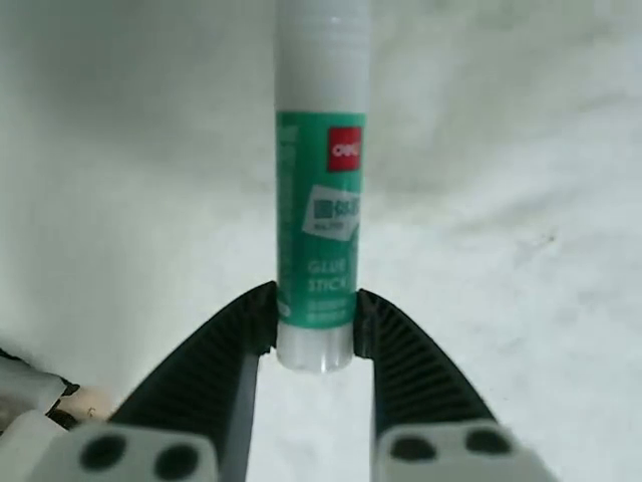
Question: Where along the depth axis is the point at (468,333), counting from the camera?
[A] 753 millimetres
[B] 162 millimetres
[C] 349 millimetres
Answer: B

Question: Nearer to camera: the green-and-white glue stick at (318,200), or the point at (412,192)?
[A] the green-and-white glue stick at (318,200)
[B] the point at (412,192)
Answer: A

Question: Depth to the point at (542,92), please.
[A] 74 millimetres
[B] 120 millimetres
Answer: B

